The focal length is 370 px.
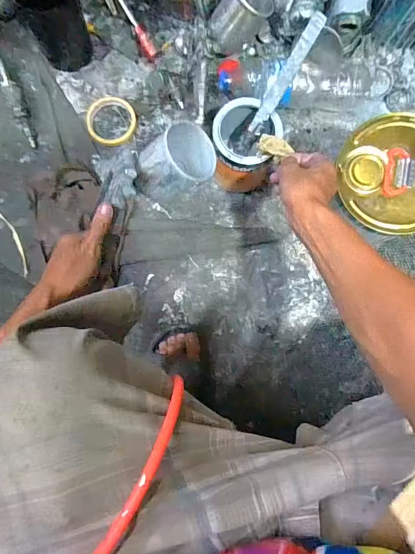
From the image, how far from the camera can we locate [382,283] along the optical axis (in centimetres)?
34.1

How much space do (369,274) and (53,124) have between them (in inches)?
25.75

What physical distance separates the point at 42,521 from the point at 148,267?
510 millimetres

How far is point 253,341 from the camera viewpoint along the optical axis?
708 mm

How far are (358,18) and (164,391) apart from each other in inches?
26.37

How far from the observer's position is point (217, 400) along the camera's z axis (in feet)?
2.303

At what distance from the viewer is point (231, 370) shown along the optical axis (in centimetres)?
70.8

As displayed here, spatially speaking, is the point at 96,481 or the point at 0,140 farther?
the point at 0,140

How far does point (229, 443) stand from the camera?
31.8cm

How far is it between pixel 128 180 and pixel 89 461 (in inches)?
12.78

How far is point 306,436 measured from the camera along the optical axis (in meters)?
0.488

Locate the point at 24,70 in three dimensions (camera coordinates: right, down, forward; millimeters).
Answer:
(-351, -396, 718)

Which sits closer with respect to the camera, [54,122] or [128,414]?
[128,414]

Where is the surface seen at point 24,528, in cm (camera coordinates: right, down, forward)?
(-11.7, 16.1, 24.0)

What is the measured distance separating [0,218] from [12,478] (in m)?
0.613

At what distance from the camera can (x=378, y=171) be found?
0.503 m

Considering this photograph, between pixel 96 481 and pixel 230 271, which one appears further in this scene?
pixel 230 271

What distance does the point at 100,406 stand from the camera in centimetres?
25.1

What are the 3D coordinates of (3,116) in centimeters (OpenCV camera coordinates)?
(-39.7, -31.2, 72.7)

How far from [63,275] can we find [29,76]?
0.516m

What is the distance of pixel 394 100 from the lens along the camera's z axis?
725mm
